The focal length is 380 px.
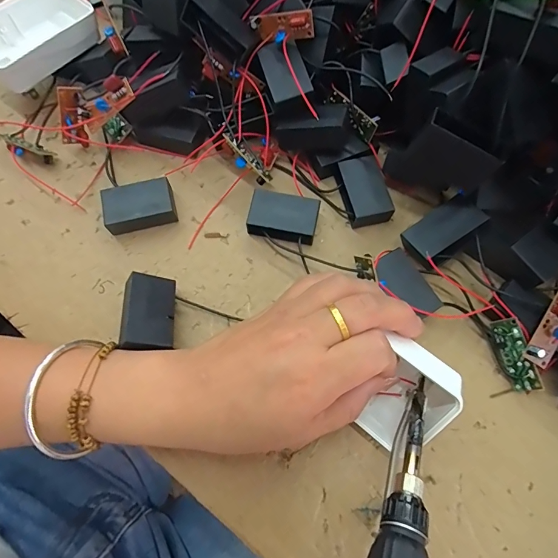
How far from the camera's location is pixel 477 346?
246 mm

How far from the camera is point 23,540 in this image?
0.290 meters

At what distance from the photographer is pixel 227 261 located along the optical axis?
0.874 feet

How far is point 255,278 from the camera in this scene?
0.262 metres

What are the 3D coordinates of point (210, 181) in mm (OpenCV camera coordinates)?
(-52, -75, 287)

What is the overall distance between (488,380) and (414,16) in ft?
0.760

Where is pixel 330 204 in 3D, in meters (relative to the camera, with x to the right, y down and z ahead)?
(0.038, -0.056, 0.281)

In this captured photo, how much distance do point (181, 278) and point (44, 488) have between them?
0.780 feet

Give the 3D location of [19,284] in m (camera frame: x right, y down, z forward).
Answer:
(-0.180, 0.004, 0.261)

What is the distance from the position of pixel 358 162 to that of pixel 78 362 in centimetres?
22.3

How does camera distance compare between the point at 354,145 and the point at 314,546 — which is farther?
the point at 354,145

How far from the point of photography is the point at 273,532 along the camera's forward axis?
0.213m

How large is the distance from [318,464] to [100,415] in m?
0.126

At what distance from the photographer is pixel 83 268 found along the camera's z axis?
0.264 meters

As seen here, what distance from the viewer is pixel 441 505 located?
216mm

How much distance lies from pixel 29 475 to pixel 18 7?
38.5 centimetres

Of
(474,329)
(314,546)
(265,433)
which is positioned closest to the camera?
(265,433)

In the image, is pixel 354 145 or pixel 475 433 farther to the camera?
pixel 354 145

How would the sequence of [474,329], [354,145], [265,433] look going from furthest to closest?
[354,145] → [474,329] → [265,433]

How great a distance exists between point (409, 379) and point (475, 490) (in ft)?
0.259

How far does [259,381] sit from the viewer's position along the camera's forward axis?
0.557 ft

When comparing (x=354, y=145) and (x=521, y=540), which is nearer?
(x=521, y=540)

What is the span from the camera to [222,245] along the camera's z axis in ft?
0.889
